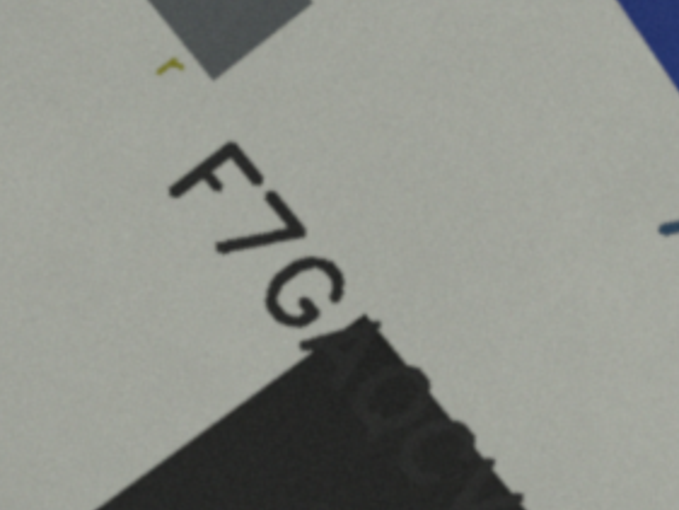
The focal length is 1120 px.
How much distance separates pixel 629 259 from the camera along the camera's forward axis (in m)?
0.133

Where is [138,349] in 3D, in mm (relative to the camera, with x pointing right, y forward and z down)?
(-24, 139, 11)

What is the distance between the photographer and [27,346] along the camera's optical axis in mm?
140

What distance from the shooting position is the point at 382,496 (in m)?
0.144

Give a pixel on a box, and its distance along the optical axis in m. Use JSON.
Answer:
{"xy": [264, 329], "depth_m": 0.138}

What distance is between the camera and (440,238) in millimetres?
134

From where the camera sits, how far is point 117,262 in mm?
136

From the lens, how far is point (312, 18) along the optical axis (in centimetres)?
12.7

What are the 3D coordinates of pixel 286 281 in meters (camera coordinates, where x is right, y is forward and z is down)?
(-0.006, 0.136, 0.003)

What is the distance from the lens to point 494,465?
142 mm

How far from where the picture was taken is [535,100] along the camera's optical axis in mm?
129
